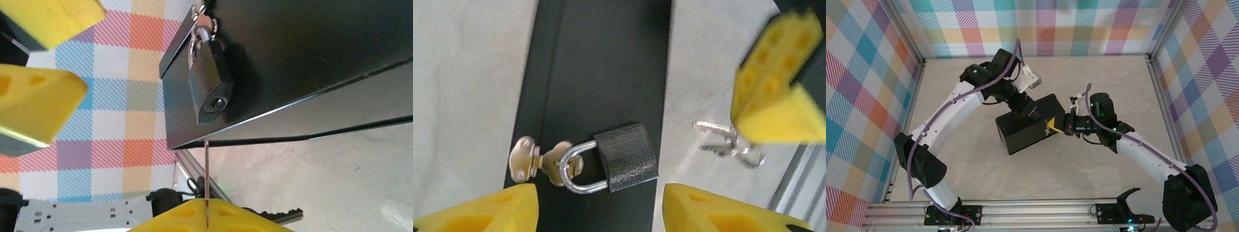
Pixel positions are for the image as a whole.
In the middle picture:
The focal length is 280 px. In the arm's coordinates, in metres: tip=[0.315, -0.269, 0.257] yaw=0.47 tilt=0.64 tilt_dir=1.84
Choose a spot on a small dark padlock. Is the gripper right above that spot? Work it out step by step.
Small dark padlock: pixel (624, 157)
Going straight down, the gripper lands at: (584, 177)
Offset right in the picture ≈ 0.020 m
Offset up in the picture ≈ 0.010 m
Picture right, in the arm's axes = (cos(yaw), sin(yaw)) = (cos(0.47), sin(0.47)) = (0.892, 0.453)
Picture up, in the arm's axes = (-sin(yaw), cos(yaw)) = (-0.453, 0.892)
Move = offset right × picture right + offset up × picture up = 0.020 × (0.892, 0.453) + 0.010 × (-0.453, 0.892) = (0.013, 0.018) m
New position = tip + move = (0.315, -0.269) + (0.013, 0.018) = (0.328, -0.251) m
Distance to move = √(0.013² + 0.018²) = 0.022 m
Lined up (within 0.02 m)? 0.022 ≥ 0.02, so no
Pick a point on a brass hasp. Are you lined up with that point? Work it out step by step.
Brass hasp: pixel (541, 161)
Going straight down, the gripper lands at: (584, 177)
Offset right in the picture ≈ -0.024 m
Offset up in the picture ≈ 0.009 m
Picture right, in the arm's axes = (cos(yaw), sin(yaw)) = (cos(0.47), sin(0.47)) = (0.892, 0.453)
Picture up, in the arm's axes = (-sin(yaw), cos(yaw)) = (-0.453, 0.892)
Move = offset right × picture right + offset up × picture up = -0.024 × (0.892, 0.453) + 0.009 × (-0.453, 0.892) = (-0.025, -0.003) m
New position = tip + move = (0.315, -0.269) + (-0.025, -0.003) = (0.290, -0.272) m
Distance to move = √((-0.025)² + (-0.003)²) = 0.025 m
Lined up (within 0.02 m)? 0.025 ≥ 0.02, so no
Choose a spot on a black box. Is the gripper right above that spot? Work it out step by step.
Black box: pixel (603, 51)
Going straight down, the gripper lands at: (584, 177)
Offset right in the picture ≈ 0.010 m
Offset up in the picture ≈ 0.071 m
Picture right, in the arm's axes = (cos(yaw), sin(yaw)) = (cos(0.47), sin(0.47)) = (0.892, 0.453)
Picture up, in the arm's axes = (-sin(yaw), cos(yaw)) = (-0.453, 0.892)
Move = offset right × picture right + offset up × picture up = 0.010 × (0.892, 0.453) + 0.071 × (-0.453, 0.892) = (-0.023, 0.068) m
New position = tip + move = (0.315, -0.269) + (-0.023, 0.068) = (0.292, -0.201) m
Distance to move = √((-0.023)² + 0.068²) = 0.072 m
Lined up (within 0.02 m)? 0.072 ≥ 0.02, so no
